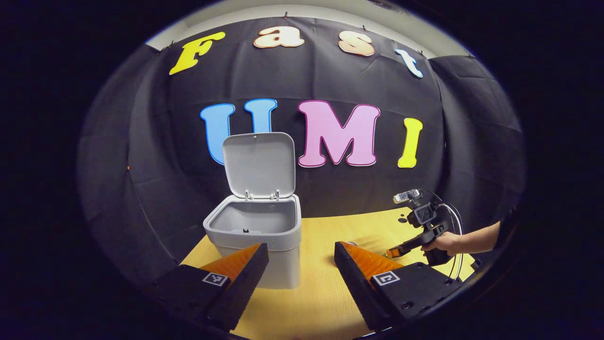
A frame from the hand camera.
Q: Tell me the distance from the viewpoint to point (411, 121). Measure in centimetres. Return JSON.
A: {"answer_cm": 55.9}
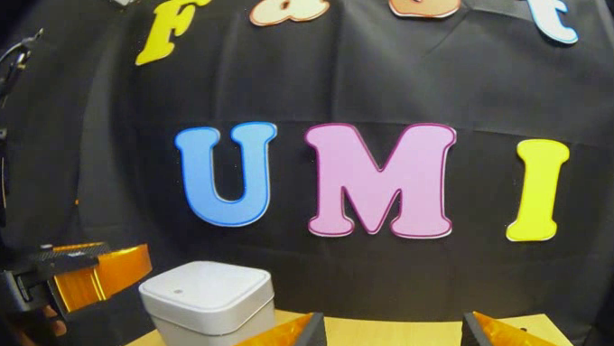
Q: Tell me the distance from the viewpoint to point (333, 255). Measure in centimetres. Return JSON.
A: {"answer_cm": 72.1}
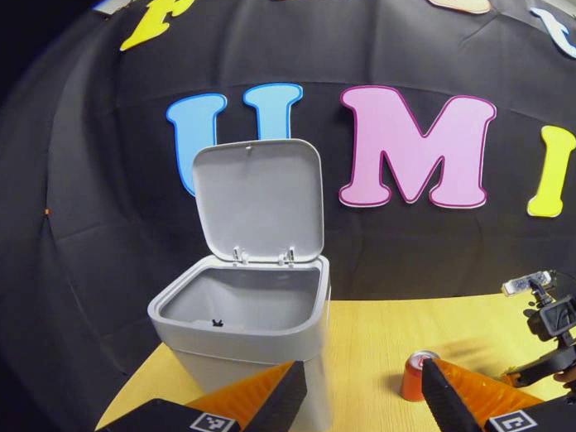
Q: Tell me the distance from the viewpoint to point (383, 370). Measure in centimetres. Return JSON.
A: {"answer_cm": 42.3}
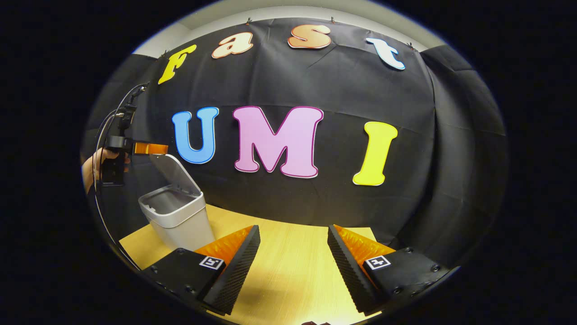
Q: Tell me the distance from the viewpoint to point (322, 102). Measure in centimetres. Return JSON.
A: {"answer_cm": 46.7}
